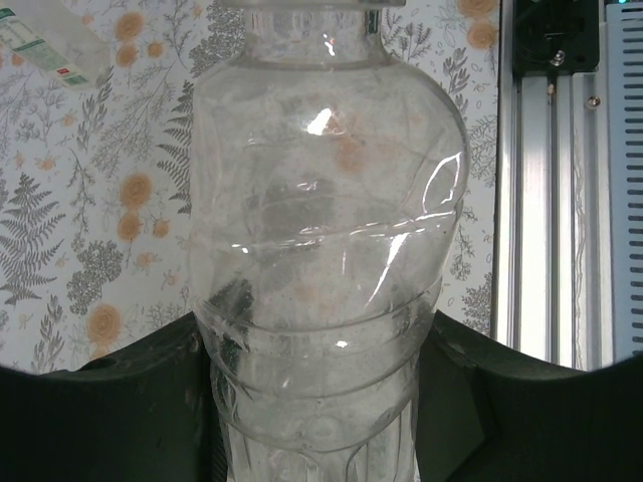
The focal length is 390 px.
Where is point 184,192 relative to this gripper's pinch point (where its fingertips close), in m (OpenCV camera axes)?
(-0.144, -0.072, 0.271)

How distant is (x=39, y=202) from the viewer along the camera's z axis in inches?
18.06

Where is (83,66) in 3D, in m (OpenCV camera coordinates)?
(-0.267, -0.200, 0.445)

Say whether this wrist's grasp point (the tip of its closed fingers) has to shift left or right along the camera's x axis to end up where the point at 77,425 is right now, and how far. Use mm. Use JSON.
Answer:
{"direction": "left", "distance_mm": 34}

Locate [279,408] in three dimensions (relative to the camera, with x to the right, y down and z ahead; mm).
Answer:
(-7, 30, 71)

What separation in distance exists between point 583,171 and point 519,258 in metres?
0.096

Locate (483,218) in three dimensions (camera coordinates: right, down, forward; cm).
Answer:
(14.9, -2.1, 35.2)

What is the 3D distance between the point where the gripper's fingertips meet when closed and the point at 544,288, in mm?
265

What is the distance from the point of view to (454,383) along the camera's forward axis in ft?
0.243

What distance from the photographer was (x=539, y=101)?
362mm

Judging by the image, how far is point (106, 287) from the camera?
41.8cm

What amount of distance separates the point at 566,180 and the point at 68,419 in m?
0.394

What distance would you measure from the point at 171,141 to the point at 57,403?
1.414 feet

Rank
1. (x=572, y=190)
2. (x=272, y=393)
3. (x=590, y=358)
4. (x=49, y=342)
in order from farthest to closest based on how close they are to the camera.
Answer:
(x=49, y=342) → (x=572, y=190) → (x=590, y=358) → (x=272, y=393)

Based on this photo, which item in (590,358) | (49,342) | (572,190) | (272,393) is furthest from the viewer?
(49,342)

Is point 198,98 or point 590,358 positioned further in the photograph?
point 198,98

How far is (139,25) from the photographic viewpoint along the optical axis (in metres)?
0.478

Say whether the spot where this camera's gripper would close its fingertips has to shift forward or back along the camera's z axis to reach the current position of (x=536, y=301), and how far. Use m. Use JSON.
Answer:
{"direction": "forward", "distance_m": 0.182}

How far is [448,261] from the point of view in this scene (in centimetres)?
35.1

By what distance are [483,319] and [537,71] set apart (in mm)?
232

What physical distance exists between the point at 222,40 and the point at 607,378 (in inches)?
19.54

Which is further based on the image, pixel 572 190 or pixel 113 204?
pixel 113 204

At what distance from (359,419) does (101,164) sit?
47.2 centimetres

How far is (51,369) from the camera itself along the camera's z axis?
1.358ft

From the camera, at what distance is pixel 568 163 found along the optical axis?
34.6 centimetres

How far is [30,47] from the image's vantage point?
400 millimetres

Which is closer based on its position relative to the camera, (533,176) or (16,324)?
(533,176)
